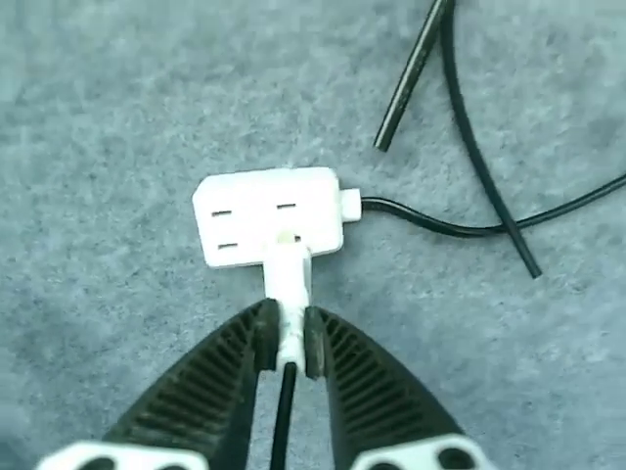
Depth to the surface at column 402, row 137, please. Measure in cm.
about 15.4 centimetres
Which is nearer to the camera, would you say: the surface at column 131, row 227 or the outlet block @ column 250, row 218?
the outlet block @ column 250, row 218
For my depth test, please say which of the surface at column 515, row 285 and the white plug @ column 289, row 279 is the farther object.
the surface at column 515, row 285
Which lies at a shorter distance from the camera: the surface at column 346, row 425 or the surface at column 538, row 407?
the surface at column 346, row 425
